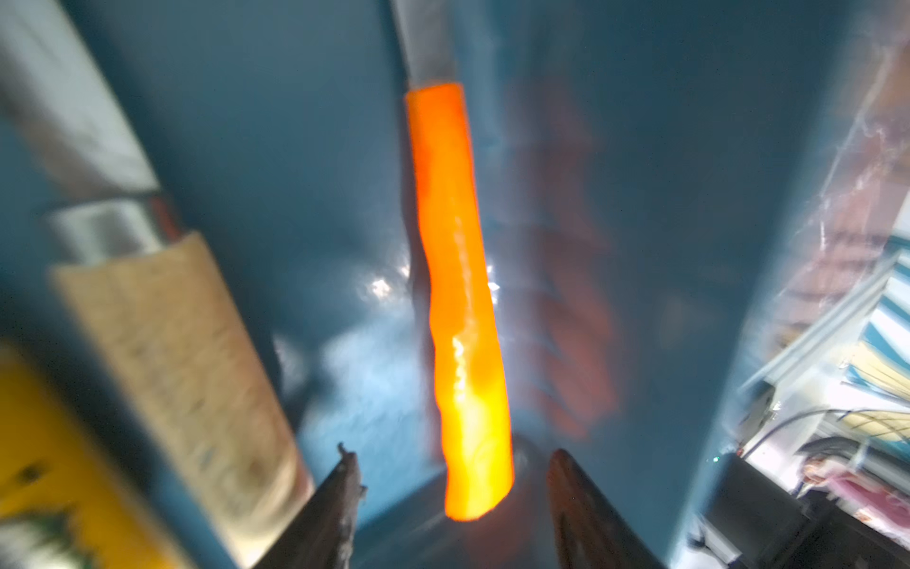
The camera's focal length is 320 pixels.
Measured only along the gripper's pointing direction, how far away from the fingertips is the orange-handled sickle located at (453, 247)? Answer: approximately 0.021 metres
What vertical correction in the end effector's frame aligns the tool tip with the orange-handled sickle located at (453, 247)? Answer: up: 0.056 metres
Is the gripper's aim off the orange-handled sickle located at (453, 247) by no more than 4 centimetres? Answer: no
